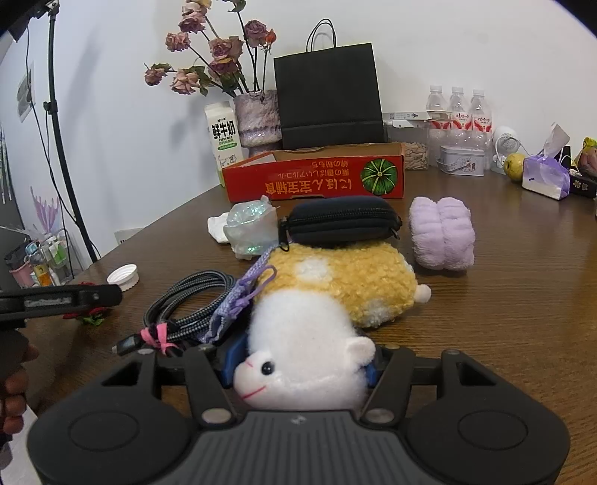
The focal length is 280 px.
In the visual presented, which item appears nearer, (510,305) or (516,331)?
(516,331)

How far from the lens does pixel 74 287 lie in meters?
0.159

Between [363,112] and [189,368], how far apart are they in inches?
25.47

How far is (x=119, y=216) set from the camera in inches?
43.12

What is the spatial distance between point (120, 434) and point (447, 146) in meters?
0.749

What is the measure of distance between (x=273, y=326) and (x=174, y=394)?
3.64 inches

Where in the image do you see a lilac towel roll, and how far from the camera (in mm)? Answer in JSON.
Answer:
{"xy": [442, 233], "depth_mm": 198}

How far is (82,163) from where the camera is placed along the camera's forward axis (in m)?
0.997

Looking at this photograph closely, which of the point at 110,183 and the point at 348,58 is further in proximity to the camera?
the point at 110,183

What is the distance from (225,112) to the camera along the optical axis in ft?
2.021

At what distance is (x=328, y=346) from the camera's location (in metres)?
0.105

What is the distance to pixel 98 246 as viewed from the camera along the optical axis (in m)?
1.247

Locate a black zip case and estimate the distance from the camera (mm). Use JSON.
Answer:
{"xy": [341, 222], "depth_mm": 164}

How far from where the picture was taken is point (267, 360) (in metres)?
0.098

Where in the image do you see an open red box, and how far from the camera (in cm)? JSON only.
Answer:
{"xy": [317, 179], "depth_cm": 43.7}

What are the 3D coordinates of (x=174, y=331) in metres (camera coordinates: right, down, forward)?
(-0.086, 0.043, 0.174)

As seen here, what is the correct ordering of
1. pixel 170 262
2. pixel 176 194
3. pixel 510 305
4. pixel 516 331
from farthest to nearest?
pixel 176 194
pixel 170 262
pixel 510 305
pixel 516 331

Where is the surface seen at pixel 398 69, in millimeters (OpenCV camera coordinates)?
(265, -533, 565)

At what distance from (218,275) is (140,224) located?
1073 mm

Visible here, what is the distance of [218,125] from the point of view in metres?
0.622
